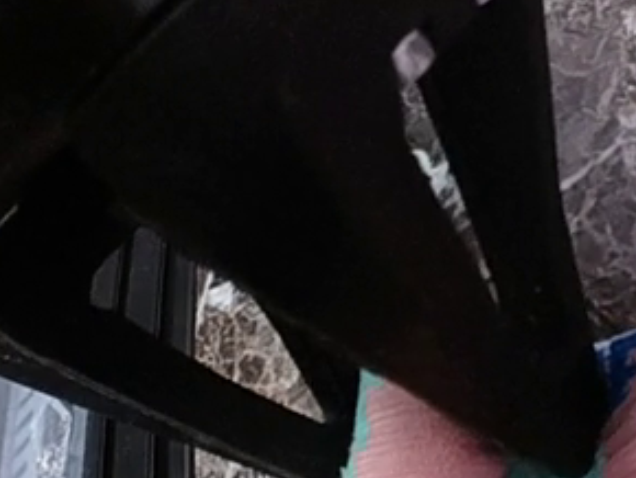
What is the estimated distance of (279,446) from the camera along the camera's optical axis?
0.110 metres

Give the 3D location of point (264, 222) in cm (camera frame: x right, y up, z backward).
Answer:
(-0.4, 0.1, -5.6)

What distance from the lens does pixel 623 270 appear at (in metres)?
0.112

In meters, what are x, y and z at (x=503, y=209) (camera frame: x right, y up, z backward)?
(0.023, 0.004, -0.093)

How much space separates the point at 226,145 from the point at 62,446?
0.678 ft

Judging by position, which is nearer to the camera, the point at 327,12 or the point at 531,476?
the point at 327,12

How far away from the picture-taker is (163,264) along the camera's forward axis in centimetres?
24.2

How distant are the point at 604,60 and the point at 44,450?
0.206 metres

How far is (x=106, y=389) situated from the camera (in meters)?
0.096

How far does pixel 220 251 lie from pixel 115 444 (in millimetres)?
173

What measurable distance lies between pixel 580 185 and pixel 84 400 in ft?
0.294

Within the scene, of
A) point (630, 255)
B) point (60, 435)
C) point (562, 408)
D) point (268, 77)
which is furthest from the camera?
point (60, 435)

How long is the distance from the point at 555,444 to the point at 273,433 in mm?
44

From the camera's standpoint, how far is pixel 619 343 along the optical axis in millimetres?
94

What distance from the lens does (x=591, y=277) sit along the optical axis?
0.116 m

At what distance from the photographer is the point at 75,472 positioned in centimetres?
22.3

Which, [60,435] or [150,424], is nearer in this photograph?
[150,424]

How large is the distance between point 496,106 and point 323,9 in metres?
0.045

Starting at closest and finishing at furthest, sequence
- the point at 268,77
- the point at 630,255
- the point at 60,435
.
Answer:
the point at 268,77
the point at 630,255
the point at 60,435

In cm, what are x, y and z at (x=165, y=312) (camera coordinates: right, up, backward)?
(-4.7, -2.2, -22.7)

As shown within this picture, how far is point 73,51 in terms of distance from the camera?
0.048 meters

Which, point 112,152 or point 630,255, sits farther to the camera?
point 630,255

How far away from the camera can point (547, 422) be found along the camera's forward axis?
0.081 meters
